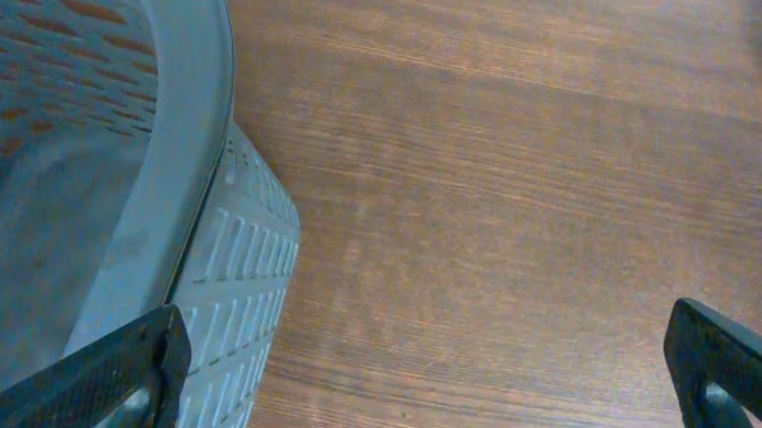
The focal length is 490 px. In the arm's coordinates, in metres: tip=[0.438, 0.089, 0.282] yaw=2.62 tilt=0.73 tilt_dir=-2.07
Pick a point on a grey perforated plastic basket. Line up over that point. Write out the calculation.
Grey perforated plastic basket: at (109, 172)
Going straight down, the gripper lands at: (435, 305)
Offset right in the picture ≈ -0.258 m
Offset up in the picture ≈ 0.096 m
Picture right, in the arm's axes = (cos(yaw), sin(yaw)) = (cos(2.62), sin(2.62)) = (-0.867, 0.498)
Picture up, in the arm's axes = (-sin(yaw), cos(yaw)) = (-0.498, -0.867)
Move = offset right · picture right + offset up · picture up = -0.258 · (-0.867, 0.498) + 0.096 · (-0.498, -0.867) = (0.176, -0.212) m
Target = tip + move = (0.438, 0.089) + (0.176, -0.212) = (0.614, -0.123) m
Distance to move = √(0.176² + (-0.212)²) = 0.276 m
Lined up to begin with (within 0.02 m)? 0.276 ≥ 0.02, so no
